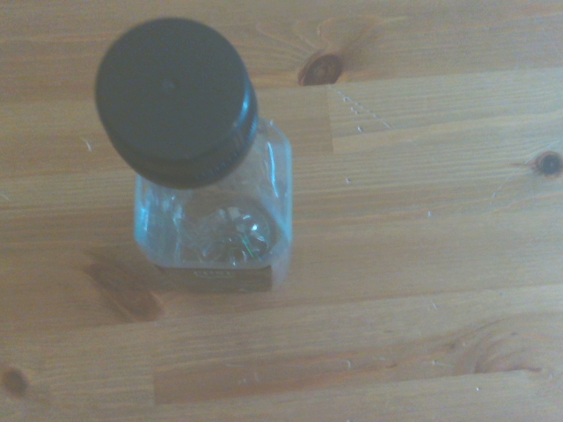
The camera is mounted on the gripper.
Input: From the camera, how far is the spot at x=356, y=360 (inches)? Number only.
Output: 12.3
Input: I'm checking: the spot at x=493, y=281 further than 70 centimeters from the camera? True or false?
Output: false
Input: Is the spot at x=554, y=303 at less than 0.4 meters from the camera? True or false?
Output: true
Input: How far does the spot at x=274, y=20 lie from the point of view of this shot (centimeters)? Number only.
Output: 35.9
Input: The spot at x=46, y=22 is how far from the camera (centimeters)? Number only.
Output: 35.6
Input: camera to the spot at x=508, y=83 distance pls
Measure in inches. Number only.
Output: 13.9
